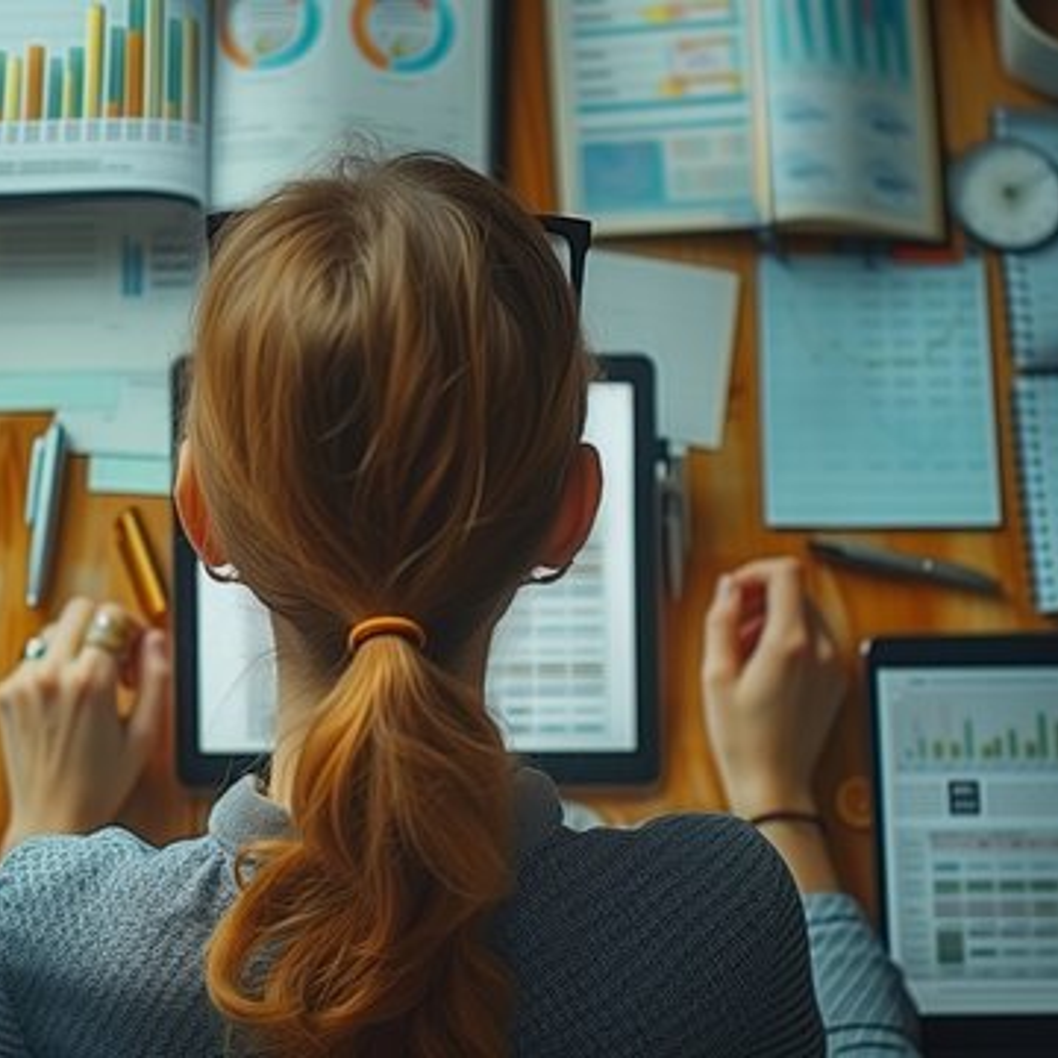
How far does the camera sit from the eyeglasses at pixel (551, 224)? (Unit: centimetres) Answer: 107.8cm
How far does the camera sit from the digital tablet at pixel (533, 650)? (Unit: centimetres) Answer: 133.1cm
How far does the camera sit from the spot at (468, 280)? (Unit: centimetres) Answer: 99.5cm
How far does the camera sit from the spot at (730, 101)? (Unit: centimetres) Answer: 140.2cm
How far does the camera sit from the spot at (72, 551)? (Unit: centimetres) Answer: 137.5cm
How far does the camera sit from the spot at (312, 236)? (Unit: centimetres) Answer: 100.4cm
